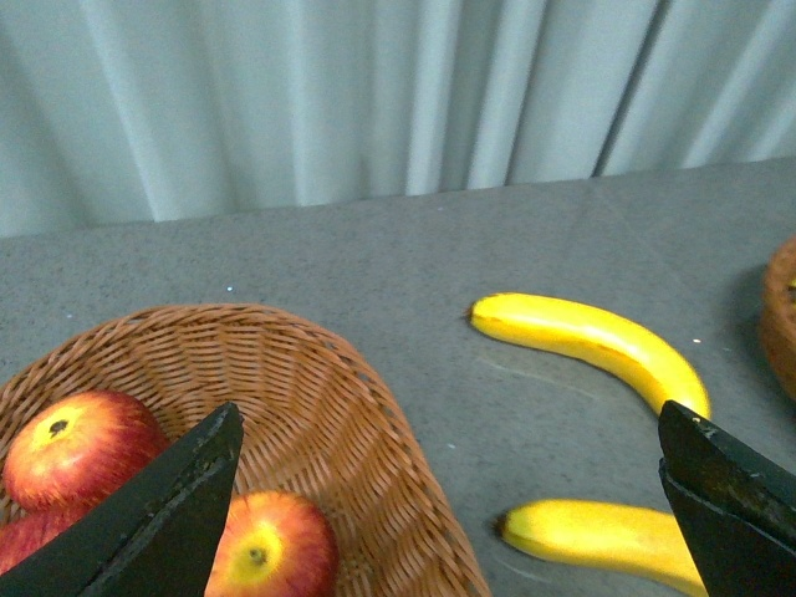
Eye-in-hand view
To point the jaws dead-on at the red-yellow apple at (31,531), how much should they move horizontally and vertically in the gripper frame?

Left 6.4 in, down 4.6 in.

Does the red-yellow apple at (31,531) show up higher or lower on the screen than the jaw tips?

Lower.

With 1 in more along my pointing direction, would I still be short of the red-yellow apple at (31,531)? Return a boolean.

True

